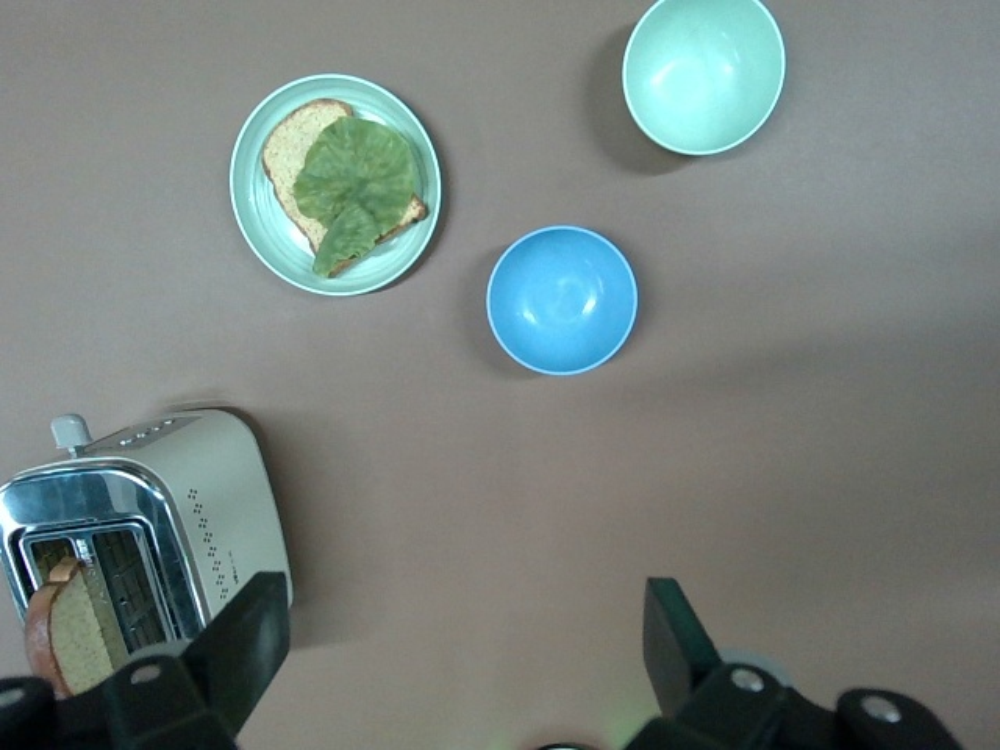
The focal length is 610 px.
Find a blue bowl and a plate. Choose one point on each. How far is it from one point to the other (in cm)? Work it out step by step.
Blue bowl: at (563, 299), depth ≈ 58.7 cm
Plate: at (385, 119), depth ≈ 55.8 cm
Offset across the image ≈ 23.4 cm
Depth offset = 58.7 - 55.8 = 2.9 cm
Distance = √(offset across the image² + depth offset²) = √(23.4² + 2.9²) = 23.6 cm
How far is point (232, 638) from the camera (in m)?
0.120
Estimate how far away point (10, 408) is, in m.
0.641
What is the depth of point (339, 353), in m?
0.618
